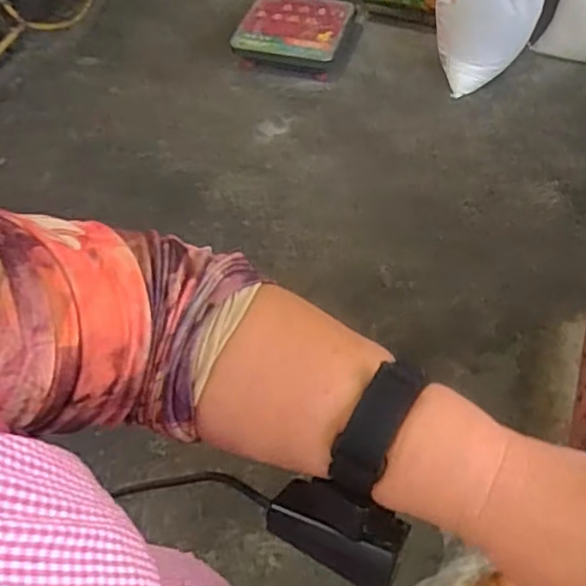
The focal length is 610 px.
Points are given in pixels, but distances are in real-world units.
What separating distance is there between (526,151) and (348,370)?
5.121 ft

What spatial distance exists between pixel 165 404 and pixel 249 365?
2.12 inches

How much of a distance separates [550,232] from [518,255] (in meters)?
0.099

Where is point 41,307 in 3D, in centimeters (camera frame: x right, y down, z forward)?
(-9.8, 0.3, 27.1)

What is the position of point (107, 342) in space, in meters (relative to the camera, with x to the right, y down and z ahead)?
(-0.078, 0.019, 0.295)

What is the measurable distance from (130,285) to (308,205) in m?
1.362

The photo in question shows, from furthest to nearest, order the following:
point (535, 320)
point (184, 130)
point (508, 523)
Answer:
point (184, 130) > point (535, 320) > point (508, 523)

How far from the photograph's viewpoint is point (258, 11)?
1949 mm

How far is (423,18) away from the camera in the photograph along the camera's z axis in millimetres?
1861

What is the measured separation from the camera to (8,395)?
10.51 inches

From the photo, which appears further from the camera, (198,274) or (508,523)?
(198,274)

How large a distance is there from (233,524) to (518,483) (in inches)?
42.00

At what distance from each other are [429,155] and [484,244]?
343 millimetres

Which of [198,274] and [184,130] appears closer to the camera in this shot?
[198,274]

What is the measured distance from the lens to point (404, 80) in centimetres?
182.4

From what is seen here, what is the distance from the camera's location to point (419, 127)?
1.712 meters

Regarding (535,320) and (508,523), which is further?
(535,320)

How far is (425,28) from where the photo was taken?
1.876 meters

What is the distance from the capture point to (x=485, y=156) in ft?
5.276

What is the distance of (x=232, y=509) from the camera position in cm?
128.1

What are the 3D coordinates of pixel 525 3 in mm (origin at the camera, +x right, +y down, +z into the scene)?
(697, -871, 1654)

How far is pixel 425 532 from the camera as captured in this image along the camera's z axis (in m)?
1.174

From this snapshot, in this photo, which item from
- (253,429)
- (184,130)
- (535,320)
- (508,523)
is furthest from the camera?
(184,130)
